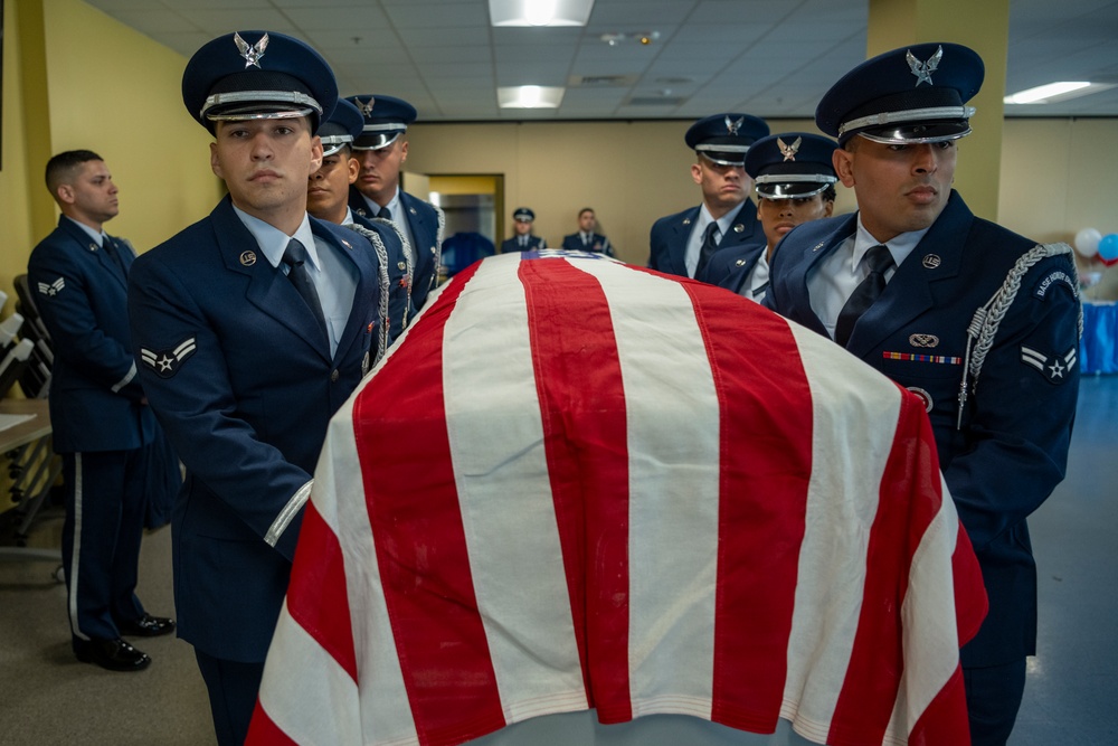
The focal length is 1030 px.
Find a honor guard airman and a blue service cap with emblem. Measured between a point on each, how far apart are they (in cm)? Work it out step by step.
Honor guard airman: at (98, 414), depth ≈ 322.9 cm
Blue service cap with emblem: at (905, 95), depth ≈ 189.1 cm
Difference in the image plane ≈ 216.5 cm
Depth difference = 322.9 − 189.1 = 133.8 cm
Distance = √(difference in the image plane² + depth difference²) = √(216.5² + 133.8²) = 254.5 cm
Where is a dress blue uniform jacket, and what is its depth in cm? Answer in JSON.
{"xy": [1000, 399], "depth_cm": 174.0}
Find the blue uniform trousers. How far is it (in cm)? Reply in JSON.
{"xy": [104, 538], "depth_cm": 322.6}
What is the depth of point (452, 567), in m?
1.410
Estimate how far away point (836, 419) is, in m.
1.402
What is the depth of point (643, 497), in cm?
141.2
